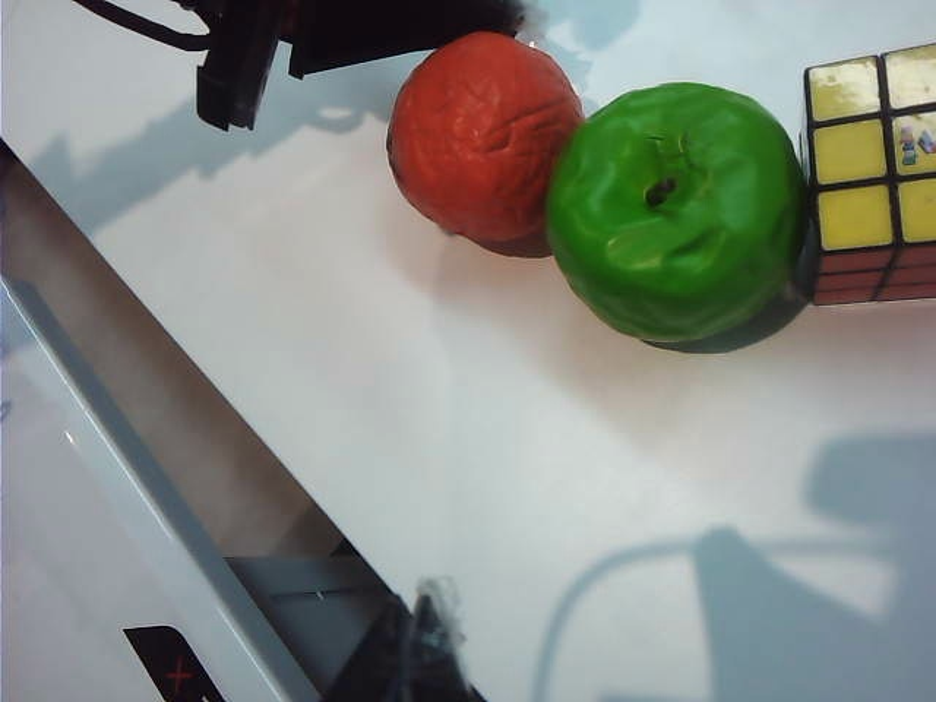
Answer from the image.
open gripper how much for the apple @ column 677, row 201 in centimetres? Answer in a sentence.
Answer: The breadth of the apple @ column 677, row 201 is about 7.3 centimetres.
